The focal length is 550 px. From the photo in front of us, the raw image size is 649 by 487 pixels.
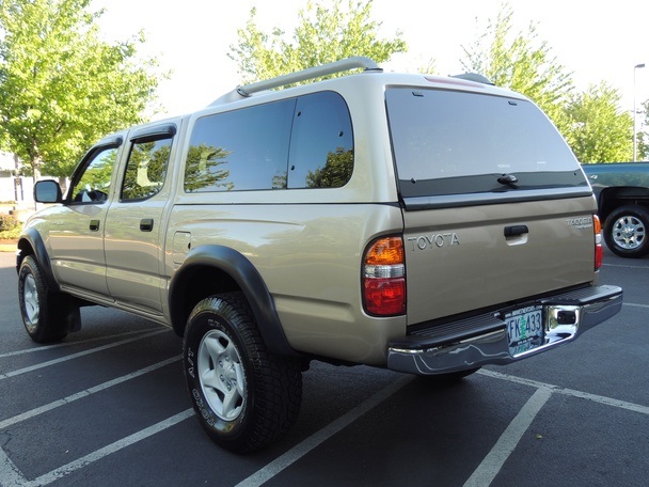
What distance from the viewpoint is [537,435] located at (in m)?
3.22

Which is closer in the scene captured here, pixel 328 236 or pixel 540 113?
pixel 328 236

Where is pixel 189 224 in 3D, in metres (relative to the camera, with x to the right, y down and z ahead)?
(-0.82, -0.11, 3.35)

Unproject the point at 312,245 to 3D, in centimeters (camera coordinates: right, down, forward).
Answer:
(-6, 1, 258)

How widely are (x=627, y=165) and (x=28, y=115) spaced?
1319 cm

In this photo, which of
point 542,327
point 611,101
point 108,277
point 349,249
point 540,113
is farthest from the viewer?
point 611,101

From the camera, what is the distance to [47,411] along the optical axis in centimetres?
374

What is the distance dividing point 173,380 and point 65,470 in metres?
1.35

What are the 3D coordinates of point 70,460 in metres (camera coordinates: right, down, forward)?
(-1.40, 1.20, 3.07)

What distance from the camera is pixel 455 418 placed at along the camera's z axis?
3.47 meters

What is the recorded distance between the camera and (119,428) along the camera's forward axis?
136 inches

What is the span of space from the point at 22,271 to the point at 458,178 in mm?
4573

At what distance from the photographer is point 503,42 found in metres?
20.7

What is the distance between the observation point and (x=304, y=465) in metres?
2.96

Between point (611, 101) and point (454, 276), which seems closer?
point (454, 276)

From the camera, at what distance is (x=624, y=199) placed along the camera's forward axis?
949cm

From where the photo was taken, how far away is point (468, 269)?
2617mm

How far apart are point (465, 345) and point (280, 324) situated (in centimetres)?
90

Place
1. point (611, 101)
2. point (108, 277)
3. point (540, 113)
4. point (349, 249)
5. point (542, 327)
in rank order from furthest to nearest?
point (611, 101)
point (108, 277)
point (540, 113)
point (542, 327)
point (349, 249)

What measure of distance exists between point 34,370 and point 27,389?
47 cm

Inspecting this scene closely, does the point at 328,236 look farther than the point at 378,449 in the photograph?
No

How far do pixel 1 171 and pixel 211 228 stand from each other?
57726 mm

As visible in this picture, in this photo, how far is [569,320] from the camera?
300 centimetres
